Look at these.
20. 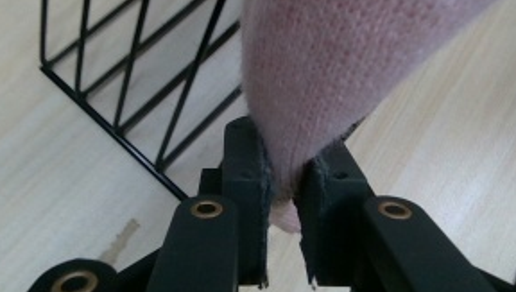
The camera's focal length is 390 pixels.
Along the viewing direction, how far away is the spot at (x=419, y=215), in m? ~0.073 metres
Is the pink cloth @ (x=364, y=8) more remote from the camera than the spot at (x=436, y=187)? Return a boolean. False
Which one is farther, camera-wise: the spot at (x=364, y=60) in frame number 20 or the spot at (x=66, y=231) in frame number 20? The spot at (x=66, y=231) in frame number 20
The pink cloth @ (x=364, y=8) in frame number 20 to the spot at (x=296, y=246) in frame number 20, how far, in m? ~0.166 metres
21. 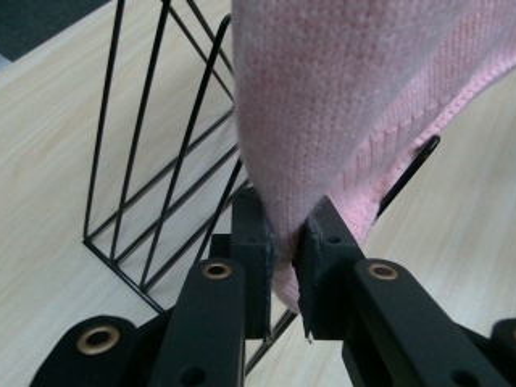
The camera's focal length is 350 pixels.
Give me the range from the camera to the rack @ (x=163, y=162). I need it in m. ~0.316 metres
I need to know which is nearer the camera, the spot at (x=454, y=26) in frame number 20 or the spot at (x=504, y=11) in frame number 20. The spot at (x=454, y=26) in frame number 20
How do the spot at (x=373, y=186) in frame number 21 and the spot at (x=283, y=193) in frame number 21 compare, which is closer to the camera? The spot at (x=283, y=193) in frame number 21
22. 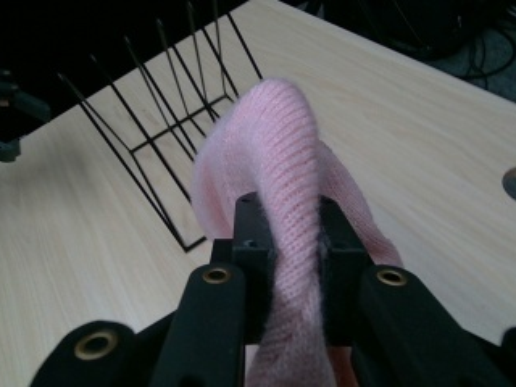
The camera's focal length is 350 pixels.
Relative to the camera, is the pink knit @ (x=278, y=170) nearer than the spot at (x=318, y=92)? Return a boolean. True
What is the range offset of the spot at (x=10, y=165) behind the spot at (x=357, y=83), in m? ~0.069 metres
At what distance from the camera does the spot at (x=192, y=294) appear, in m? ~0.066 metres
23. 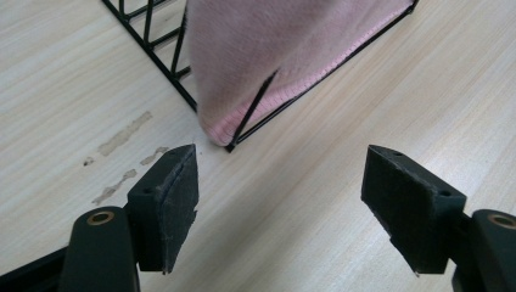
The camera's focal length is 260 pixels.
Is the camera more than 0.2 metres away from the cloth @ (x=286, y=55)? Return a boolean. False
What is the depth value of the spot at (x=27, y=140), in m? ~0.161 metres
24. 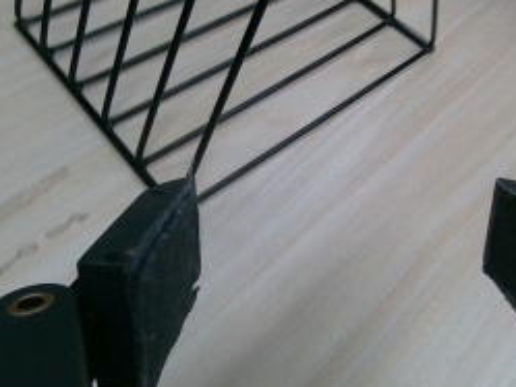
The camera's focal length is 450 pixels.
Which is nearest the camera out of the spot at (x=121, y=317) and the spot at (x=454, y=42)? The spot at (x=121, y=317)
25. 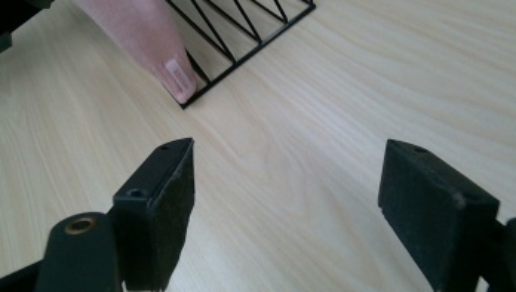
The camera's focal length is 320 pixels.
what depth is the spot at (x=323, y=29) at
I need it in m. ~0.285 metres
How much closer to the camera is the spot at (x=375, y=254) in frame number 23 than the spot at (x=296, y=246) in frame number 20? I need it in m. 0.058 metres
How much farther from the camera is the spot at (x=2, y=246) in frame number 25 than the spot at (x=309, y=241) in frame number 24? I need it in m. 0.082 metres
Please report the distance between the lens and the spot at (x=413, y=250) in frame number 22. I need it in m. ~0.318 metres
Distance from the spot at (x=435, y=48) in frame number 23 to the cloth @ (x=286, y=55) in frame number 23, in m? ~0.182 metres
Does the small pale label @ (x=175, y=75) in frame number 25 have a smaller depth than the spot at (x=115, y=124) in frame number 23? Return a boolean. False
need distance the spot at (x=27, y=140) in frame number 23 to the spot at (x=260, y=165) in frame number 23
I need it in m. ~0.145 metres
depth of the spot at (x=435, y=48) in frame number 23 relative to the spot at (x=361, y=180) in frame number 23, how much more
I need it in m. ~0.040 metres
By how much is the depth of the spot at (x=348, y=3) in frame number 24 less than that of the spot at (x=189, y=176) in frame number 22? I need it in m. 0.128 metres
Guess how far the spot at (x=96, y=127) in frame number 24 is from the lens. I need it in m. ~0.234 metres
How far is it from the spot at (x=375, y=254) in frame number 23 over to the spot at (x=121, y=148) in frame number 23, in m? ~0.166 metres
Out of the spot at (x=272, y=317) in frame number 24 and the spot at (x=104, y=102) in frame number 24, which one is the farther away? The spot at (x=104, y=102) in frame number 24
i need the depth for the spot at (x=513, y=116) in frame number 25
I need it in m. ~0.202 metres
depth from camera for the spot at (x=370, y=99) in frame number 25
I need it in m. ~0.239 metres
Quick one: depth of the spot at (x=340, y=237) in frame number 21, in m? ~0.083 metres
